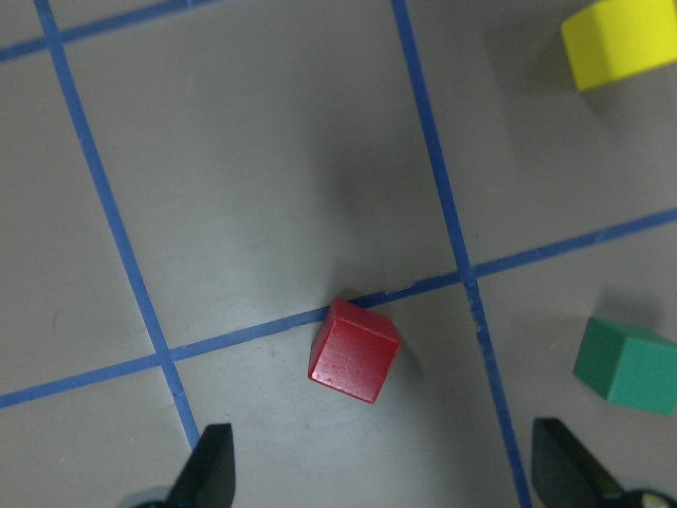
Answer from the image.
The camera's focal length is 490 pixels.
Operator: How far past the fingertips, in the pointing direction, is the red block located at (355,346)?
Robot: 15.8 centimeters
Operator: Lateral offset, tool tip to the red block located at (355,346)?
Robot: Left 0.3 centimeters
